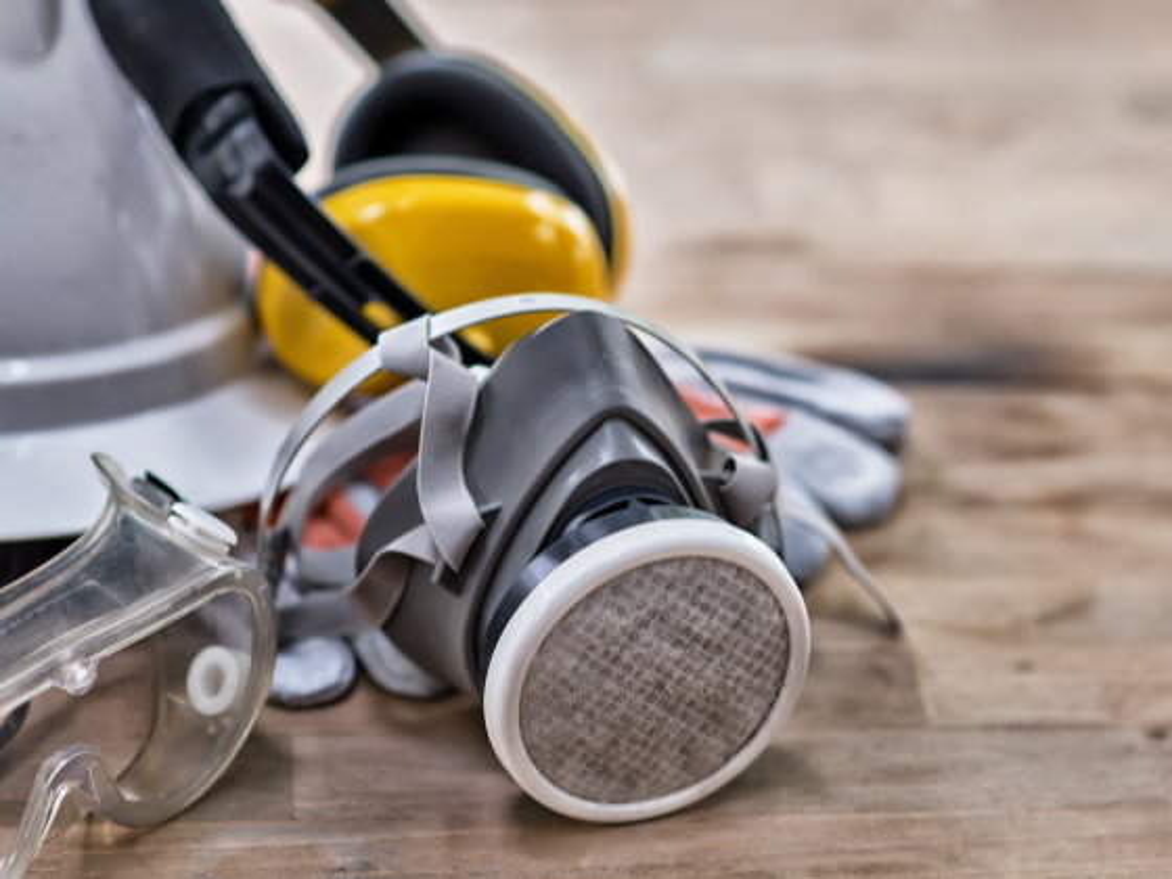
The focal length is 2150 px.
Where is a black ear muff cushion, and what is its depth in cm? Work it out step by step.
Pixel: (469, 128)
Endpoints: (367, 93), (605, 187)
Apparent span = √((605 − 367)² + (187 − 93)²) = 256 px
Physical span ≈ 8.5 cm
Depth = focal length × physical span ÷ apparent span = 2150 × 8.5 ÷ 256 = 71.4 cm
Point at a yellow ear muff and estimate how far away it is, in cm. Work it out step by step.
Pixel: (440, 262)
Endpoints: (260, 312), (587, 220)
Apparent span = √((587 − 260)² + (312 − 220)²) = 340 px
Physical span ≈ 10.3 cm
Depth = focal length × physical span ÷ apparent span = 2150 × 10.3 ÷ 340 = 65.1 cm
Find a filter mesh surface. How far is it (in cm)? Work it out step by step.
Pixel: (654, 681)
Endpoints: (536, 764), (773, 595)
Apparent span = √((773 − 536)² + (764 − 595)²) = 291 px
Physical span ≈ 7.4 cm
Depth = focal length × physical span ÷ apparent span = 2150 × 7.4 ÷ 291 = 54.7 cm
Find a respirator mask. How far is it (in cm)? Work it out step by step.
Pixel: (564, 555)
Endpoints: (363, 358), (760, 748)
Apparent span = √((760 − 363)² + (748 − 358)²) = 557 px
Physical span ≈ 14.3 cm
Depth = focal length × physical span ÷ apparent span = 2150 × 14.3 ÷ 557 = 55.2 cm
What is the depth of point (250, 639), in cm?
56.7
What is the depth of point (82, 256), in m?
0.608
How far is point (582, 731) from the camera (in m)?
0.544
